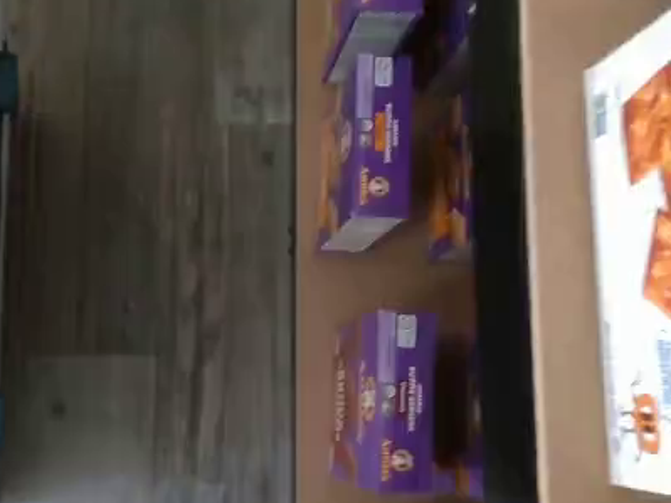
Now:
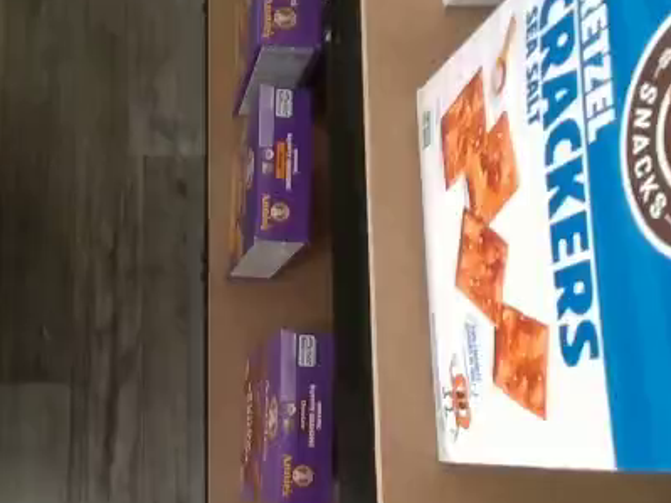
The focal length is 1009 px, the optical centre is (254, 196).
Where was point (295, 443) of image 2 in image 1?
[393, 426]
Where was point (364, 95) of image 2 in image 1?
[523, 75]
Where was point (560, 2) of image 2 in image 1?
out of view
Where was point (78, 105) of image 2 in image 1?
[162, 72]
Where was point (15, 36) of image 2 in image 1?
[99, 1]
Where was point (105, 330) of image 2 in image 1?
[190, 303]
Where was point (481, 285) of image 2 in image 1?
out of view
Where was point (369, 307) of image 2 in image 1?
[529, 312]
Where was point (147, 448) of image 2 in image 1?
[233, 423]
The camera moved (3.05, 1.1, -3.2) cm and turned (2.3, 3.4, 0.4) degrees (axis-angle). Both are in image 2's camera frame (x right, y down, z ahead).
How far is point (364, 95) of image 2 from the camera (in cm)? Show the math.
Match in image 1: (523, 75)
Lens distortion: small
With the camera's turn undone = (523, 75) rotated by (-2.3, -3.4, -0.4) degrees = (458, 116)
Shift in x = 458 - 364 = 94 px
Pixels from centre = 458 - 254 = 204 px
Depth = (focal length * move right - pixels from centre * move ahead) / shift = (1009 * 3.05 - 204 * (-3.2)) / 94 = (3077.45 - (-652.8)) / 94 = 3730.25 / 94 = 39.7 cm
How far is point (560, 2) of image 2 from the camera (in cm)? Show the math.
Match in image 1: out of view, so can't triangulate
Depth: about 27.5 cm
